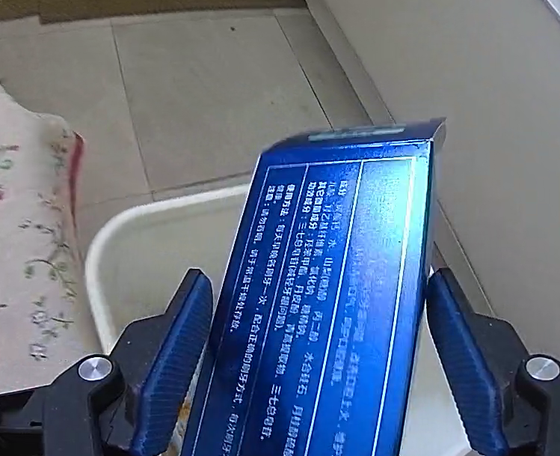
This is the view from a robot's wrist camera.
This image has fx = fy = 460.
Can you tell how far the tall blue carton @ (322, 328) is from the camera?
approx. 10.8 cm
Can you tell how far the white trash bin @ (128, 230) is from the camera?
approx. 26.7 cm
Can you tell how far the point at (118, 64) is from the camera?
approx. 62.4 cm
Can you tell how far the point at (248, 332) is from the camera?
approx. 11.7 cm
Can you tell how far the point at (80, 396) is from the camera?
approx. 7.2 cm
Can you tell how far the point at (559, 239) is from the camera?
approx. 44.0 cm
